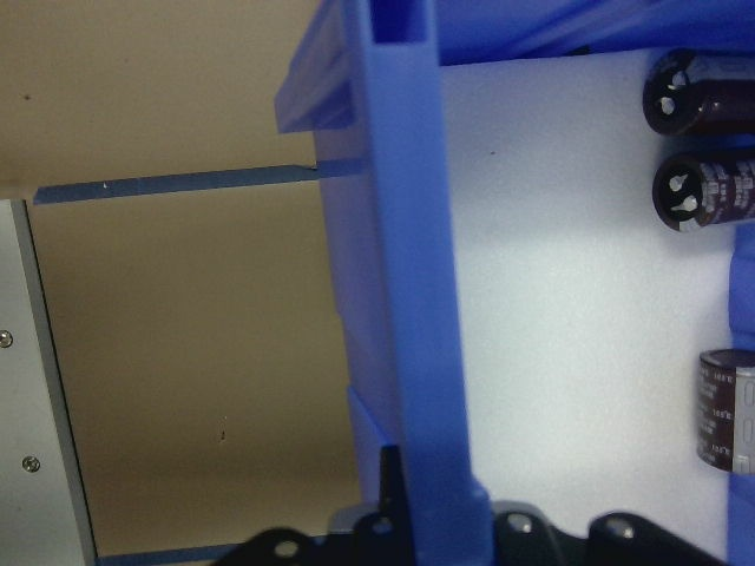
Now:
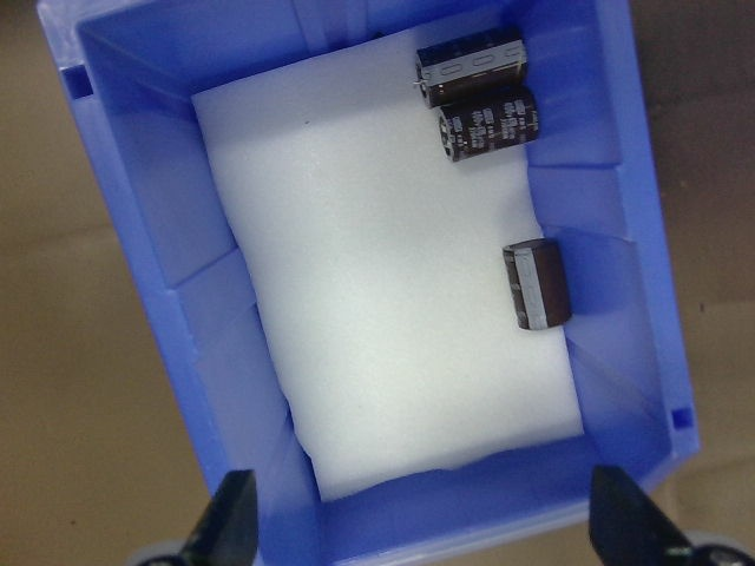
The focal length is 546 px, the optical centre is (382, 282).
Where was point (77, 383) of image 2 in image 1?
out of view
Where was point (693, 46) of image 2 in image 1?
out of view
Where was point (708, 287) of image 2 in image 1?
out of view
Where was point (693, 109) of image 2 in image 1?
out of view
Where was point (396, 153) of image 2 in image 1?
out of view
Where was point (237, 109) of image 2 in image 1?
out of view
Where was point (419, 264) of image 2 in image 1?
out of view
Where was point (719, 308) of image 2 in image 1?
out of view
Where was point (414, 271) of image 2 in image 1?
out of view
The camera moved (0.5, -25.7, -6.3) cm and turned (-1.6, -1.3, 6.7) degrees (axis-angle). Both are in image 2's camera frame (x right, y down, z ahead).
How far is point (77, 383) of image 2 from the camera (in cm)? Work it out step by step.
Match in image 1: out of view, so can't triangulate
Depth by eye ≈ 35.5 cm
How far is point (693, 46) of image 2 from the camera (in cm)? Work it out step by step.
Match in image 1: out of view, so can't triangulate
Depth by eye ≈ 32.8 cm
